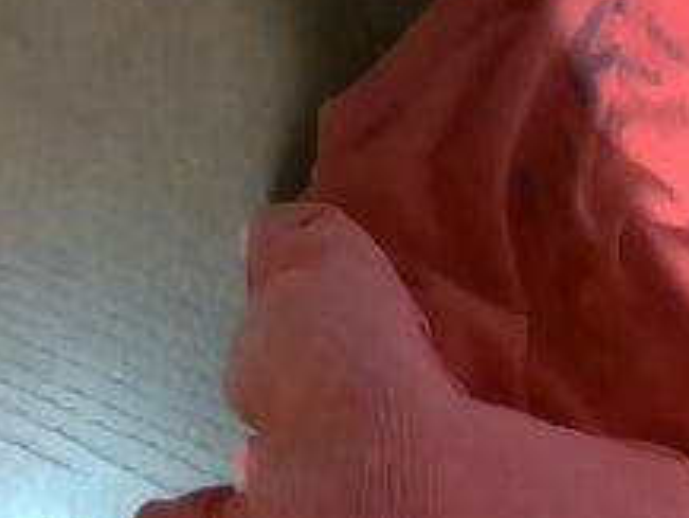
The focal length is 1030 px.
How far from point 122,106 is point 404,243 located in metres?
0.097

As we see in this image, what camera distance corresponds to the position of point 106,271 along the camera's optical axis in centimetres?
32.1

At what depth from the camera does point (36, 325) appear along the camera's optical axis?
0.320 m

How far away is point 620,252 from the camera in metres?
0.316

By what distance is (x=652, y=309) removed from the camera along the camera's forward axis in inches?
12.49

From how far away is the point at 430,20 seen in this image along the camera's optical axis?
31.0 centimetres

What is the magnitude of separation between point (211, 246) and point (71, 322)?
49 mm

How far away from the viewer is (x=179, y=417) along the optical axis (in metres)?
0.326

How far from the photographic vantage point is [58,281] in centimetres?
32.0

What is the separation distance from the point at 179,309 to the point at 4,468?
0.072m

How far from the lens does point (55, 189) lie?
0.318 meters

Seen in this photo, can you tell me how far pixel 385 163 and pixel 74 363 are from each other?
0.375 ft

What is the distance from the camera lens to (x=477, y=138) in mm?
309

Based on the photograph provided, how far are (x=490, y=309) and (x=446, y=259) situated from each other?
0.066 feet

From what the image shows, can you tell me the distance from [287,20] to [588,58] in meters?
0.094

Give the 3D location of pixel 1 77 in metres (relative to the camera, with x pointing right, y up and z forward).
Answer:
(-0.105, 0.056, 0.315)

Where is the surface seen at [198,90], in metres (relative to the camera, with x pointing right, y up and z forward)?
(-0.046, 0.053, 0.322)

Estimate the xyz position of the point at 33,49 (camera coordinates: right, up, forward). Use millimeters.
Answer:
(-96, 65, 316)
